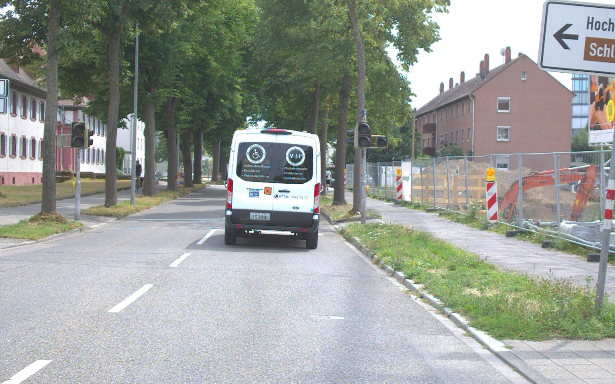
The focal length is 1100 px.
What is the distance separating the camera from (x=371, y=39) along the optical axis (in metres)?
36.4

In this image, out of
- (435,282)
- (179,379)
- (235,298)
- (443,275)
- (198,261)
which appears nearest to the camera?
(179,379)

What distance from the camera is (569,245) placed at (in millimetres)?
22514

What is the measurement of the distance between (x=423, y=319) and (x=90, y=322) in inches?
145

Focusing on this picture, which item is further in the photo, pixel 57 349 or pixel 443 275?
pixel 443 275

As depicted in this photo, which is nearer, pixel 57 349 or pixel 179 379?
pixel 179 379

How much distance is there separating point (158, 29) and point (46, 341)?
114 ft

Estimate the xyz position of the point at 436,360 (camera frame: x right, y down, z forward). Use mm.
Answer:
(1122, 1470, 9396)

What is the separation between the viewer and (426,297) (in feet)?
48.9

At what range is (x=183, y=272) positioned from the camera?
17.1 meters

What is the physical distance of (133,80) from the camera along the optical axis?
4374 cm

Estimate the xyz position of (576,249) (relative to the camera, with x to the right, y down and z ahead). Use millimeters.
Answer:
(5516, 1236, 22331)

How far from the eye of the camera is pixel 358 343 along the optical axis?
1036 centimetres

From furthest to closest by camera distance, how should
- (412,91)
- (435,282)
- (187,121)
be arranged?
(187,121) → (412,91) → (435,282)

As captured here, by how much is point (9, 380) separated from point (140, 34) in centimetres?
3708

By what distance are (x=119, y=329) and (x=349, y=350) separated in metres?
2.31

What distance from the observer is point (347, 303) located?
45.4ft

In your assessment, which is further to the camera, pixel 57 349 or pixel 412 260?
pixel 412 260

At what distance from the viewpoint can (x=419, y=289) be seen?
15659 mm

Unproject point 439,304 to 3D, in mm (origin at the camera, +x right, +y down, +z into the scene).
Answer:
(1690, 1465, 13867)

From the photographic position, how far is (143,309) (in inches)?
475

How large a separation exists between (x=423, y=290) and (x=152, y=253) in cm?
698

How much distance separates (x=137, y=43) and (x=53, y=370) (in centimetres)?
3617
